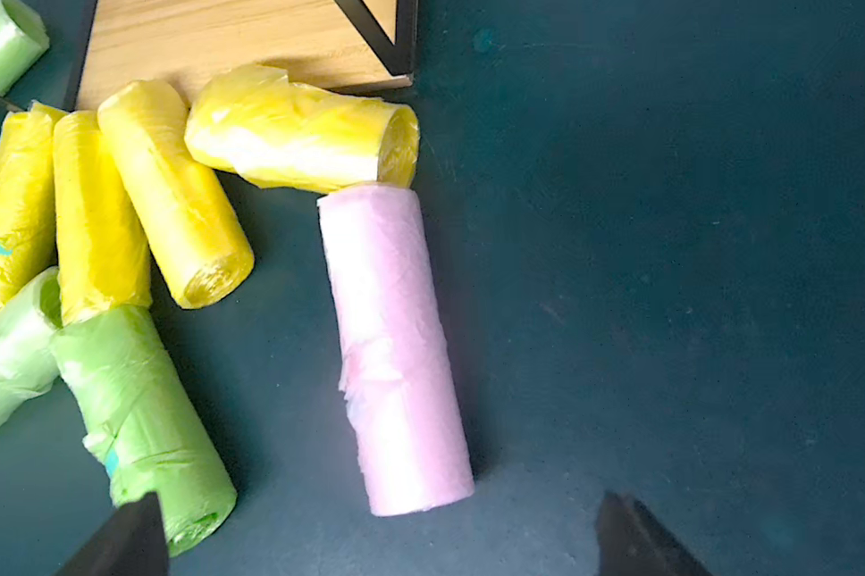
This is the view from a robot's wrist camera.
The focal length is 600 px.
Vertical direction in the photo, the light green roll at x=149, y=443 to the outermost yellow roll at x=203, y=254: up.
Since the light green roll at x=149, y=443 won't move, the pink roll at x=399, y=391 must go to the left in the image to meet it.
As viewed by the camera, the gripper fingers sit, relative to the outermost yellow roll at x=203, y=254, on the right.
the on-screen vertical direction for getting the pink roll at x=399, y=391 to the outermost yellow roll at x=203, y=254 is up
